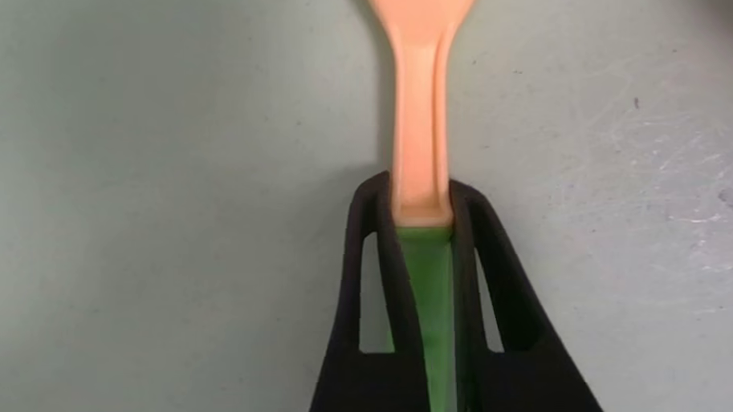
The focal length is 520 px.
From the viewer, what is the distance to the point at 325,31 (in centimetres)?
12.4

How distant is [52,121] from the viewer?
0.136 m

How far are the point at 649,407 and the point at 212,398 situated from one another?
117 millimetres

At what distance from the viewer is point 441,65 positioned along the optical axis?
115 millimetres

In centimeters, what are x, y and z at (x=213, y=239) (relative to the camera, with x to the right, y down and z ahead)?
(-4.0, 0.9, 13.6)

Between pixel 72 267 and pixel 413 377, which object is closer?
pixel 413 377

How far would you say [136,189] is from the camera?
0.447 ft

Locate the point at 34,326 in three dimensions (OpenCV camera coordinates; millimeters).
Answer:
(-94, 34, 147)

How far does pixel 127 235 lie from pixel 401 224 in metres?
0.075

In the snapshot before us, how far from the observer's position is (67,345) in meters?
0.147

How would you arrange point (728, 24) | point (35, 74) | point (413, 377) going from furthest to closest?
point (35, 74)
point (728, 24)
point (413, 377)

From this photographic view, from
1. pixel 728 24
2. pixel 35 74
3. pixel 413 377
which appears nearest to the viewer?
pixel 413 377

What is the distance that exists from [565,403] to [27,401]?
0.500 ft

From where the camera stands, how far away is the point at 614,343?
128 mm

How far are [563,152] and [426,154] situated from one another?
3.4 centimetres

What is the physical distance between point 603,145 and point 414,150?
0.149ft

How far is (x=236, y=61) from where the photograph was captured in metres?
0.127

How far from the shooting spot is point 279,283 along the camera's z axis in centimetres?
13.6

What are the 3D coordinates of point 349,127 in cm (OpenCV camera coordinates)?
(-0.4, -1.9, 12.7)

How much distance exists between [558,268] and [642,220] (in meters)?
0.023

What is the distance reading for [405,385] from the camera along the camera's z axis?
0.080 metres
